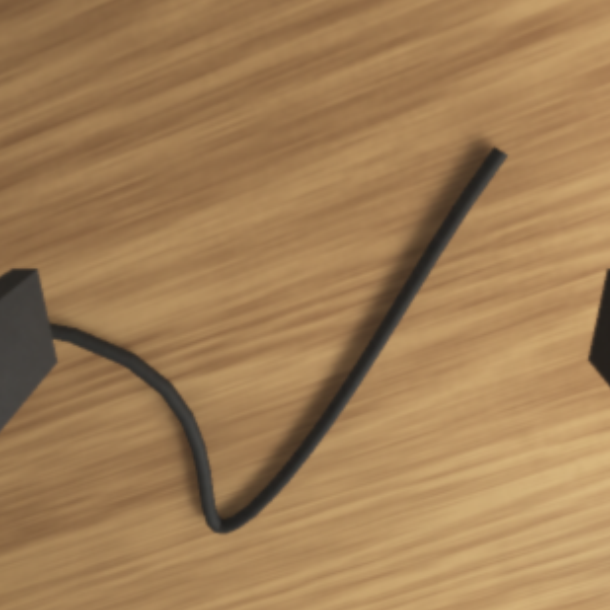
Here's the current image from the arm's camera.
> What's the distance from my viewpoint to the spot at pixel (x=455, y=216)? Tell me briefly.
The depth is 17.7 cm.
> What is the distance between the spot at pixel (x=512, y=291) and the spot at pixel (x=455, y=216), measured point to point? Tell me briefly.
About 4.4 cm apart.
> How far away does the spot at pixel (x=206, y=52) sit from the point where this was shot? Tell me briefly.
The camera is 15.9 cm from the spot at pixel (x=206, y=52).
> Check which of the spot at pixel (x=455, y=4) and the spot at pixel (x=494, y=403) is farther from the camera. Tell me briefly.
The spot at pixel (x=494, y=403), I'd say.
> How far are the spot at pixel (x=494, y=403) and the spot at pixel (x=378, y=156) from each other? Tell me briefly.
It comes to 12.2 cm.
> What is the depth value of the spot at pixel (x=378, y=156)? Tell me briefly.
Maybe 17.4 cm.
